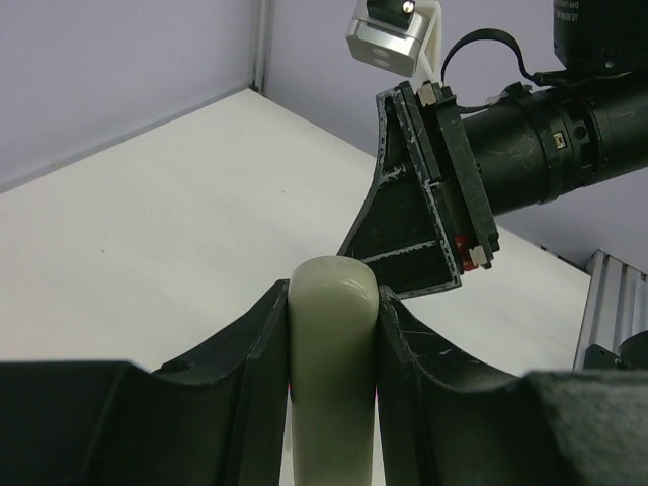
[INFO] pixel (380, 457) depth from viewpoint: 14.8 inches
[INFO] pixel (127, 309) depth from viewpoint: 16.7 inches
[INFO] pixel (507, 270) depth from viewpoint: 23.0 inches
